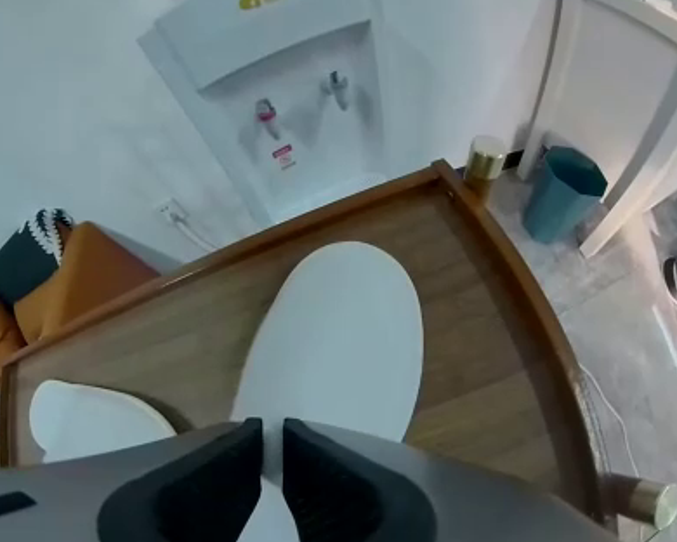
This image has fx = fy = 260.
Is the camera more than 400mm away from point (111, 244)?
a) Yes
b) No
a)
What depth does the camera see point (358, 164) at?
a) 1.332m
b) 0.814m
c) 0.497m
c)
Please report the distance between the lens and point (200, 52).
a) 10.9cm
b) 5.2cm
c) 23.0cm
c)
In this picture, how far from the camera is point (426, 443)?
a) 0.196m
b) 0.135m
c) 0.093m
b)
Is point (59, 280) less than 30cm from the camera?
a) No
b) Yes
a)
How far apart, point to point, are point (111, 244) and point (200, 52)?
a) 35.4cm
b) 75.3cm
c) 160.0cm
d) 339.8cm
b)
